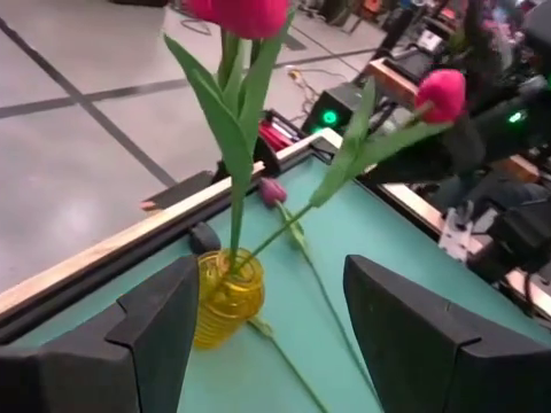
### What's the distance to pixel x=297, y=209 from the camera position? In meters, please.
I'd estimate 0.593 m.

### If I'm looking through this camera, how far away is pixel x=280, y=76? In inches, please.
135.7 in or so.

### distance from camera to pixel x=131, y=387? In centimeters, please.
Close to 5.3 cm.

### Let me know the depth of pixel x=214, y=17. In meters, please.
0.186 m or so.

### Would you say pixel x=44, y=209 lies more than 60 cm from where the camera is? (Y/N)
Y

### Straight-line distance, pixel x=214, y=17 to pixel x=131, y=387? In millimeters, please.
It comes to 181 mm.

